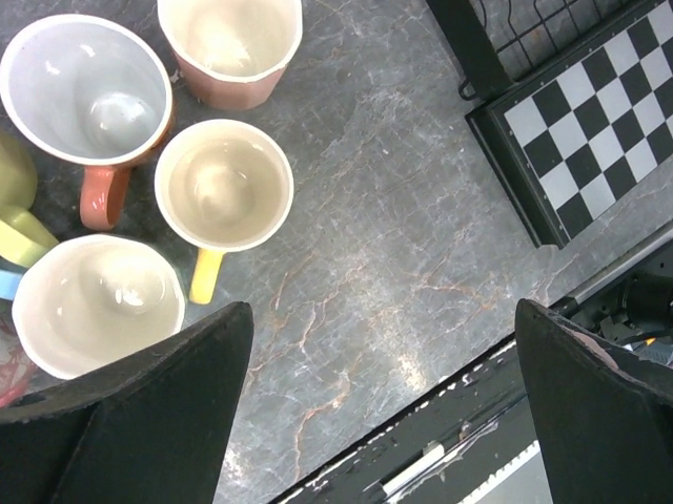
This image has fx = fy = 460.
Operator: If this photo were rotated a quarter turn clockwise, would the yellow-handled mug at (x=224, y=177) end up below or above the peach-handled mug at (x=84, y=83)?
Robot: Below.
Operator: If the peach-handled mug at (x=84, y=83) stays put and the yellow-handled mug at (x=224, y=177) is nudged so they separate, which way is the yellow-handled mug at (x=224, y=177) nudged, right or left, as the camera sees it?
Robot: Right.
